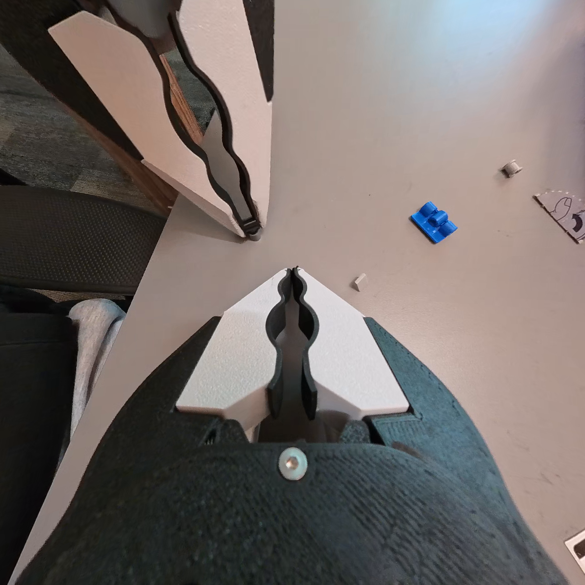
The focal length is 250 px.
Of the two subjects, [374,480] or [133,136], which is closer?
[374,480]

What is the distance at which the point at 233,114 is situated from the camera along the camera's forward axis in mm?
107

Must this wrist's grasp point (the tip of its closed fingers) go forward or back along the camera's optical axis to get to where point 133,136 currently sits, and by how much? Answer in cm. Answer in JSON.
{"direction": "back", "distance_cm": 5.3}

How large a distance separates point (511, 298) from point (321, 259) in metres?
0.111

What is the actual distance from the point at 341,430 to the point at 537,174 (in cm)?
20.7

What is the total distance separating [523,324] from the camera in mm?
137

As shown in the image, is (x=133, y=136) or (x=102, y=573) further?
(x=133, y=136)

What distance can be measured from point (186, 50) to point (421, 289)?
0.511ft

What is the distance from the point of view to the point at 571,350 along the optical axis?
0.131 m

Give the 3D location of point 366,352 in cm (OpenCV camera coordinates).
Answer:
(2.4, 1.9, 8.0)

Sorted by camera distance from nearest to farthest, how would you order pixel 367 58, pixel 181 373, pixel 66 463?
1. pixel 181 373
2. pixel 66 463
3. pixel 367 58

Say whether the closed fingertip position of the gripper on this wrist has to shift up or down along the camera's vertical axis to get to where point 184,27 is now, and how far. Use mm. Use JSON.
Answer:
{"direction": "up", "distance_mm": 79}

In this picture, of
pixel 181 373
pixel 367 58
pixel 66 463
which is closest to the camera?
pixel 181 373

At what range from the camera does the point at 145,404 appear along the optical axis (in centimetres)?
6.4

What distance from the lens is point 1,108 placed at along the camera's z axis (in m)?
1.352

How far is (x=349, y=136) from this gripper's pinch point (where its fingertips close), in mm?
113

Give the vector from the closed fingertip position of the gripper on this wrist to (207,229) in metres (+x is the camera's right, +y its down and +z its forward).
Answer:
(-0.059, -0.029, 0.016)

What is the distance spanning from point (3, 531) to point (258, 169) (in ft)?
0.860

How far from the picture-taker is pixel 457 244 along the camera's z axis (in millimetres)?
152

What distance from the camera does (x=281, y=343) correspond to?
0.144m

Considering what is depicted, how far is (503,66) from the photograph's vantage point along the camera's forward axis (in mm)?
187

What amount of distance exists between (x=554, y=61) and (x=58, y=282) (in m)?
0.426

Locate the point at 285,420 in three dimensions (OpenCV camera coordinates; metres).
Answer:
(-0.004, 0.069, 0.133)

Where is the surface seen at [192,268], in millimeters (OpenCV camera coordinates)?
(-66, -16, 162)

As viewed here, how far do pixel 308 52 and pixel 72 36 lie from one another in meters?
0.195

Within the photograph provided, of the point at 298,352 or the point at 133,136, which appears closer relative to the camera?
the point at 133,136

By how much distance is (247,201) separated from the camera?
0.454ft
